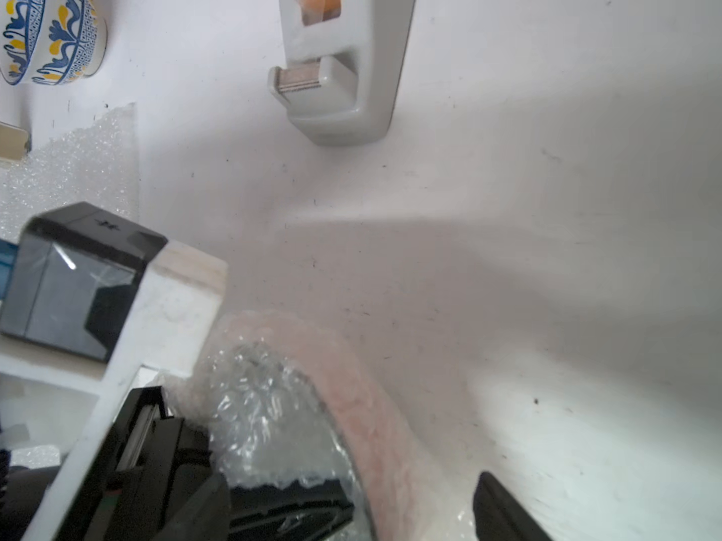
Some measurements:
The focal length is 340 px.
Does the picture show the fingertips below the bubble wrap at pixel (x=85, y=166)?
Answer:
Yes.
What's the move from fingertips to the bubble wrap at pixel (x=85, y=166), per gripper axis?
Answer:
Go 0.262 m to the left, 0.049 m up and 0.282 m forward.
